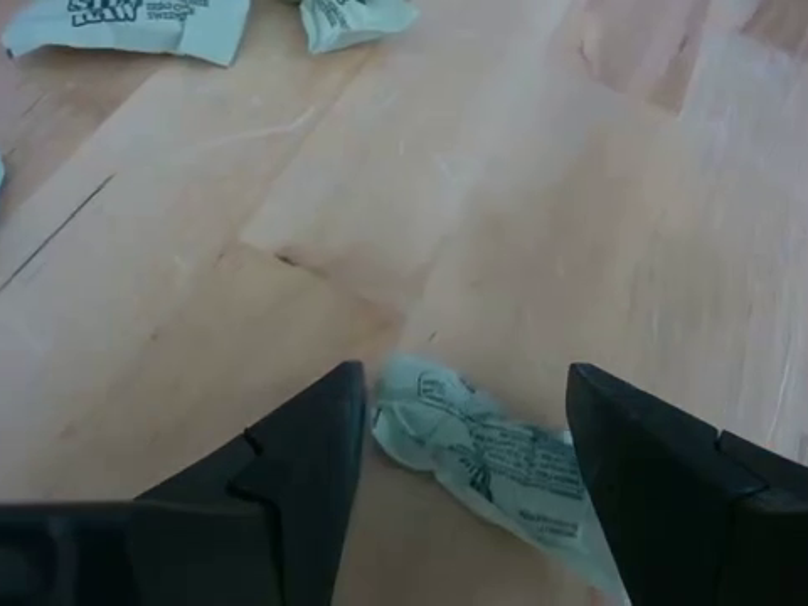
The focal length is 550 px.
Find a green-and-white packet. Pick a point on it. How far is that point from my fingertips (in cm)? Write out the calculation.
Where the fingertips would meet: pixel (478, 393), depth ~ 10.9 cm
Green-and-white packet: pixel (191, 27), depth ~ 14.1 cm
Ahead = object depth - fingertip depth = 14.1 - 10.9 = 3.2 cm
Right of the fingertips ~ -7.1 cm
Down from the fingertips ~ -8.8 cm
Straight-line distance = sqrt(ahead**2 + right**2 + down**2) = sqrt(3.2**2 + (-7.1)**2 + (-8.8)**2) = 11.8 cm
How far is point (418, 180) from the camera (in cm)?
13.6
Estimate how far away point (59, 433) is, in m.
0.101
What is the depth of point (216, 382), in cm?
10.8
